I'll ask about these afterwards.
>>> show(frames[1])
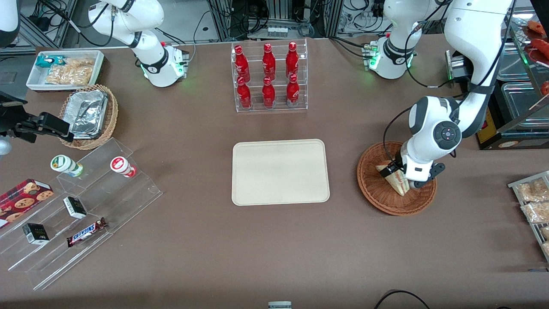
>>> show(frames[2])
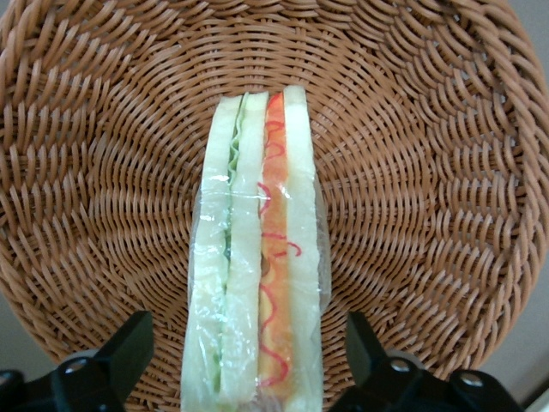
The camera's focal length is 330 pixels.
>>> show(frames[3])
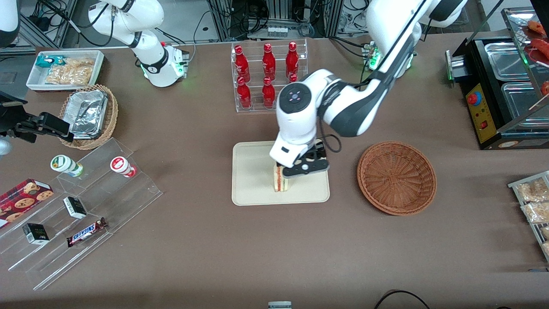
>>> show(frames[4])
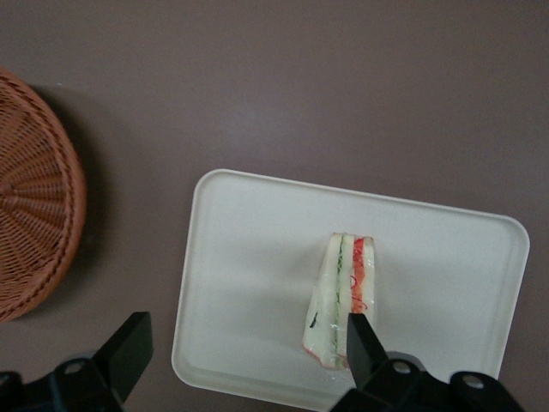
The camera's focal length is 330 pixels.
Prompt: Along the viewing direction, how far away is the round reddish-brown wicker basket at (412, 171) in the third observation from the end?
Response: 20 cm

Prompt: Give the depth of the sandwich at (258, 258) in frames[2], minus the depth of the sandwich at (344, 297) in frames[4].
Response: -21 cm

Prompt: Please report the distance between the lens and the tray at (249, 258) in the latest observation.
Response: 39 cm

